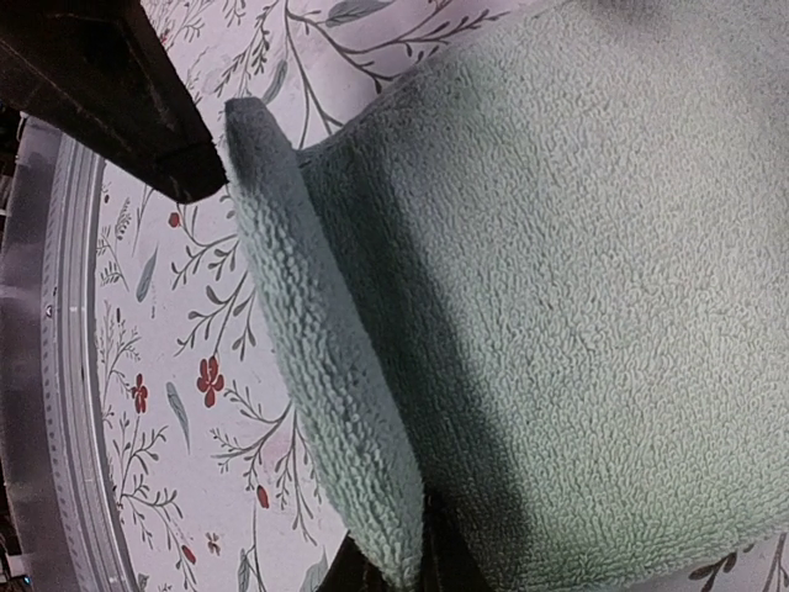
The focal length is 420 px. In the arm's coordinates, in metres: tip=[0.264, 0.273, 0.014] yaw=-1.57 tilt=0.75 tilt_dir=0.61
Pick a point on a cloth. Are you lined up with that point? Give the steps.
Cloth: at (370, 469)
Going straight down, the gripper lands at: (401, 507)
Offset right in the picture ≈ 0.008 m (as if seen from straight overhead; perspective puts the point's pixel left of the landing spot)
Offset up in the picture ≈ 0.017 m
Picture right, in the arm's axes = (cos(yaw), sin(yaw)) = (cos(-1.57), sin(-1.57)) = (0.001, -1.000)
Picture up, in the arm's axes = (-sin(yaw), cos(yaw)) = (1.000, 0.001)
Move = offset right * picture right + offset up * picture up = 0.008 * (0.001, -1.000) + 0.017 * (1.000, 0.001) = (0.017, -0.008) m
Target = tip + move = (0.264, 0.273) + (0.017, -0.008) = (0.281, 0.265) m
Distance to move = sqrt(0.017^2 + (-0.008)^2) = 0.019 m
Lined up (within 0.02 m)? 0.019 < 0.02, so yes
